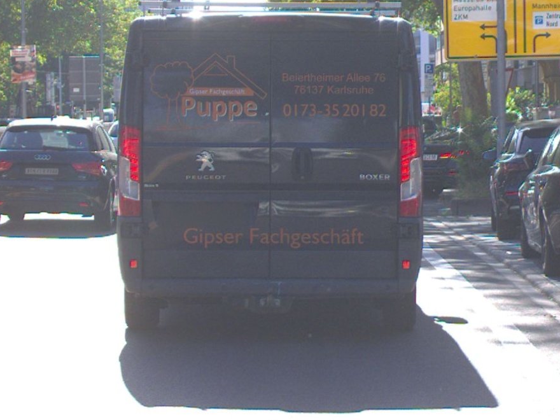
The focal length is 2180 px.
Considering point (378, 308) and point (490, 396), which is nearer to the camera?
point (490, 396)

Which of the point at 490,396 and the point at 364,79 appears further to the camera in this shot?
the point at 364,79

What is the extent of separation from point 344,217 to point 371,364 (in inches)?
38.3

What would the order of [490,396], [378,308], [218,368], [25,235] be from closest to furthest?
[490,396] < [218,368] < [378,308] < [25,235]

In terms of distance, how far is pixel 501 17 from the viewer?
54.1 metres

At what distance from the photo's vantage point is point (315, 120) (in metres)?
13.9

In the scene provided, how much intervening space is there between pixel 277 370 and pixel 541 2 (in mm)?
41772

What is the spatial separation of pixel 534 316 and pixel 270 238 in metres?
3.17

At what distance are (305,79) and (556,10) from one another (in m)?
40.7

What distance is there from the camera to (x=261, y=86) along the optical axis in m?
13.9

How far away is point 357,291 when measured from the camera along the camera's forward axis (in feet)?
45.9

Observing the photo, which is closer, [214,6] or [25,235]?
[214,6]

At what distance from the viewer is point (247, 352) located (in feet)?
45.4

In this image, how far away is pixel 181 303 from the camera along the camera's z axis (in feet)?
45.4

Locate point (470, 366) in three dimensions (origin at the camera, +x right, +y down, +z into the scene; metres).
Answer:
(1.16, 0.95, 13.24)

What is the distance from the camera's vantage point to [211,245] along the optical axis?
45.6 feet

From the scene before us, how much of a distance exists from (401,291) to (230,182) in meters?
1.29

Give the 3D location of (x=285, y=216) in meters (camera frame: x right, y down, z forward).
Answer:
(0.04, 0.04, 13.92)

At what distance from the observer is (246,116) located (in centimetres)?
1389

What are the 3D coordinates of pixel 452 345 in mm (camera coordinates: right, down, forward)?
(1134, 887, 14369)

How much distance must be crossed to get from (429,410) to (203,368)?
2250 millimetres

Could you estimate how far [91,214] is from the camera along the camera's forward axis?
90.9 feet

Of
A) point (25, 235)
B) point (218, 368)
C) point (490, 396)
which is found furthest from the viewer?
point (25, 235)
